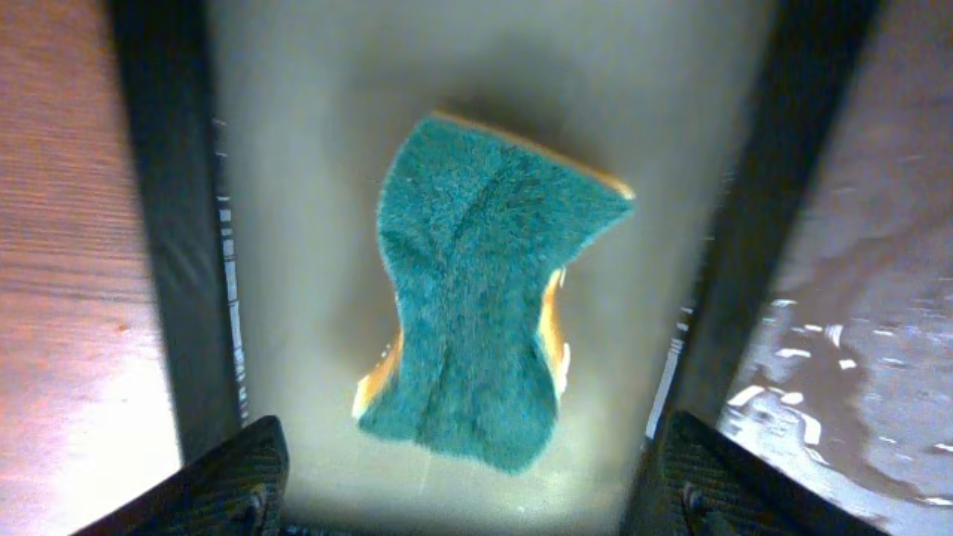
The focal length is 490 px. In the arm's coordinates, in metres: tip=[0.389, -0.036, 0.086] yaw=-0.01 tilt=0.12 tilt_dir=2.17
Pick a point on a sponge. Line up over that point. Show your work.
Sponge: pixel (495, 209)
Going straight down, the gripper lands at: (488, 304)
Error right in the image ≈ 0.002 m
Error up in the image ≈ 0.032 m
Image right, in the arm's axes = (cos(yaw), sin(yaw)) = (cos(-0.01), sin(-0.01)) = (1.000, -0.010)
Image up, in the arm's axes = (-sin(yaw), cos(yaw)) = (0.010, 1.000)
Move = error right × image right + error up × image up = 0.002 × (1.000, -0.010) + 0.032 × (0.010, 1.000) = (0.002, 0.032) m
Goal = tip + move = (0.389, -0.036) + (0.002, 0.032) = (0.391, -0.004) m
Length of the move = √(0.002² + 0.032²) = 0.032 m
Lined up to begin with (within 0.02 m)? 0.032 ≥ 0.02, so no
